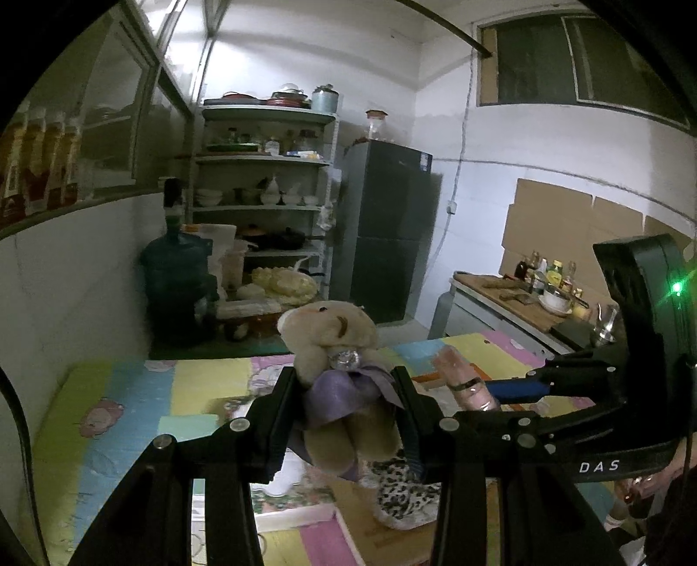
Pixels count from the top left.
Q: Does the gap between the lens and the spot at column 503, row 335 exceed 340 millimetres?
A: Yes
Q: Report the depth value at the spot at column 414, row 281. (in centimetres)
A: 236.0 centimetres
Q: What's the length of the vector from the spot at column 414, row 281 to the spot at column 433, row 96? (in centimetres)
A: 181.2 centimetres
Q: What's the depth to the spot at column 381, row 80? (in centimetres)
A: 184.7 centimetres
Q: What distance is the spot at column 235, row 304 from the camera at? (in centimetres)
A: 95.2 centimetres
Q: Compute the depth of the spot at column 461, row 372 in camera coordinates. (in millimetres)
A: 144 millimetres
